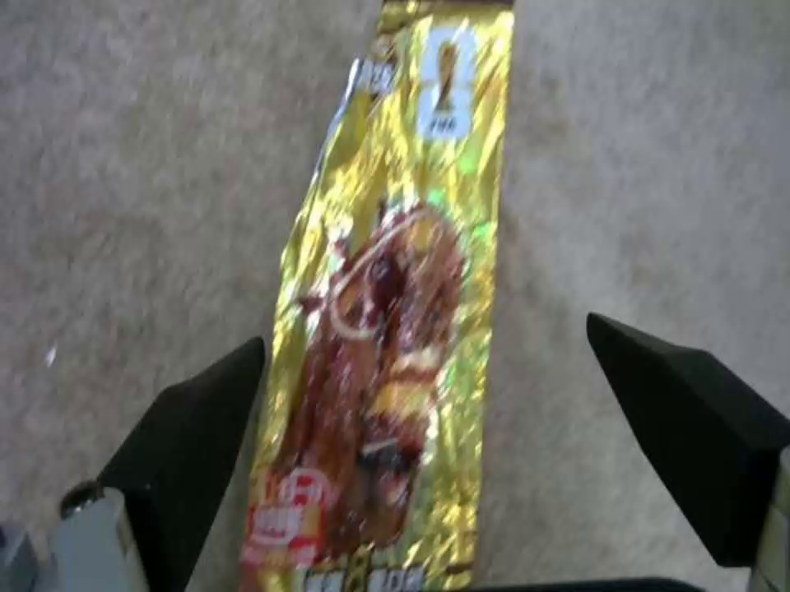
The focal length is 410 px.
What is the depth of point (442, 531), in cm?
13.1
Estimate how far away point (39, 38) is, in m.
0.132
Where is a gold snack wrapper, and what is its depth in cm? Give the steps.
Pixel: (366, 478)
Edges: (280, 288), (491, 307)
Size in the image = sqrt((491 - 280)^2 + (307 - 288)^2) = 212 px
Real size: about 7.2 cm
Depth = focal length * real size / size in the image = 410 * 7.2 / 212 = 13.9 cm
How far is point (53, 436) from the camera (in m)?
0.120
